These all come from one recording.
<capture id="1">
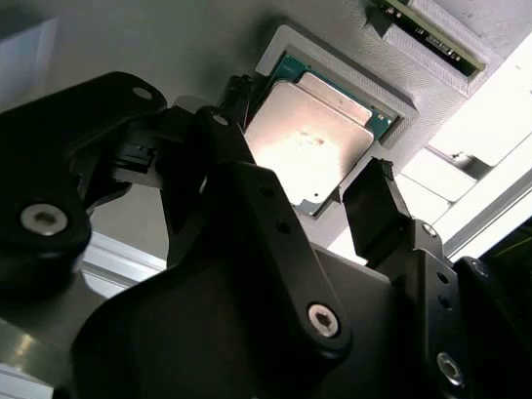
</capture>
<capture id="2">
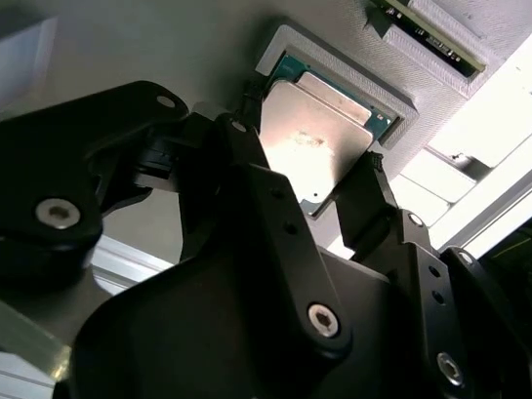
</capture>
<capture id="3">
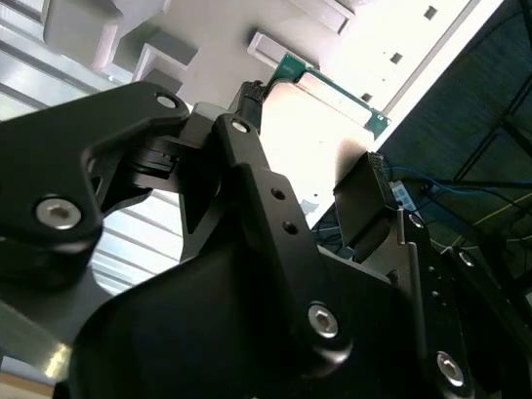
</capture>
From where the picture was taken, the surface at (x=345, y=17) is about 28.4 cm away.
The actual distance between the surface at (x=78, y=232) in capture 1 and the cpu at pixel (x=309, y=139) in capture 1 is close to 9.4 cm.
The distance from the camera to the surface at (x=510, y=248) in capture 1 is 122.3 cm.
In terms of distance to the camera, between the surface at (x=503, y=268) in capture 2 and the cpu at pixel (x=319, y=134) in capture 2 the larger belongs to the surface at (x=503, y=268) in capture 2.
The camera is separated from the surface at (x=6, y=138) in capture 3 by 7.2 cm.
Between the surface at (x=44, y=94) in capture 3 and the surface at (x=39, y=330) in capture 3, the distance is 35.8 cm.
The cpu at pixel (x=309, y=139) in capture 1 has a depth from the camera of 14.1 cm.
